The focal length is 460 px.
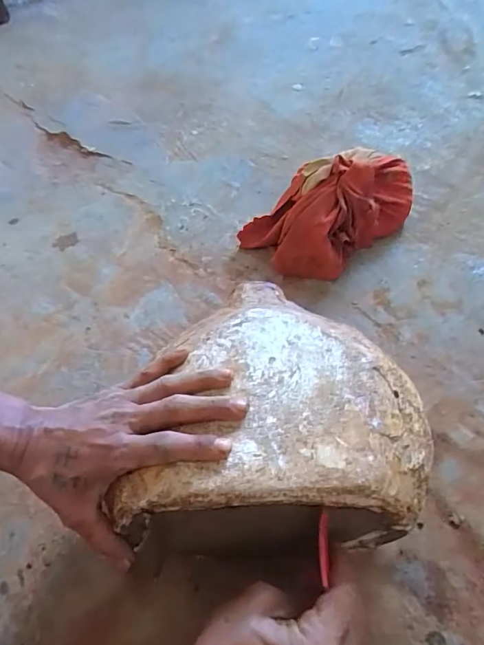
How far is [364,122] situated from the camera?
32.31 inches

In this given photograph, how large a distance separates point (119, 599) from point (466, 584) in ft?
0.971

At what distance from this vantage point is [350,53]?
1008 mm

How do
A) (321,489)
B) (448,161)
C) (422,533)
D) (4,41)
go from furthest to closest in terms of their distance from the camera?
1. (4,41)
2. (448,161)
3. (422,533)
4. (321,489)

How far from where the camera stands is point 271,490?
12.47 inches

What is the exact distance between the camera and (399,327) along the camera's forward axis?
1.806ft

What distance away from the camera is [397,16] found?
1.095 metres

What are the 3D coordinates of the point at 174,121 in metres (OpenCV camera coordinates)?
(-0.130, -0.385, 0.883)

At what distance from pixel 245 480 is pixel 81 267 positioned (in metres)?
0.466

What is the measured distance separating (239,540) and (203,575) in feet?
0.237

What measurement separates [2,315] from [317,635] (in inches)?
21.00

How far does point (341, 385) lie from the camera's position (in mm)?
373

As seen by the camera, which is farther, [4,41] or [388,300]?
[4,41]

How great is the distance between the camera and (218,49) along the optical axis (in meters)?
1.072

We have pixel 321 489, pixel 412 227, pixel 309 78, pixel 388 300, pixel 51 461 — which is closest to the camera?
pixel 321 489

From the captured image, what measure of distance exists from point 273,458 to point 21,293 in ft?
1.565

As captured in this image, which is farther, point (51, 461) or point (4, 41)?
point (4, 41)

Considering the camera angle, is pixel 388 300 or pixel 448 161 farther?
pixel 448 161

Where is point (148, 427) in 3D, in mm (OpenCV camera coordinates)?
(-72, 80, 353)

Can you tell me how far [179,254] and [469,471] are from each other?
457mm

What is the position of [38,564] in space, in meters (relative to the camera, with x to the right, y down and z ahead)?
(-0.187, 0.222, 0.423)

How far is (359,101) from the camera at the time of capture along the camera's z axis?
0.879 metres

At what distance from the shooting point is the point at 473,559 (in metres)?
0.398
